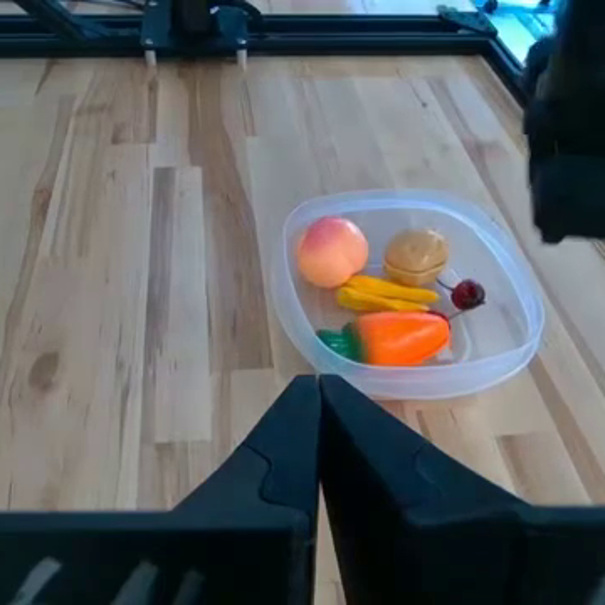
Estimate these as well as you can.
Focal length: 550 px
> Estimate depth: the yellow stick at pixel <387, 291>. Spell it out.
forty centimetres
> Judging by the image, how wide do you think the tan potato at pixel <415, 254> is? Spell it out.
five centimetres
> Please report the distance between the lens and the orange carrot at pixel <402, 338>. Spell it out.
thirty-six centimetres
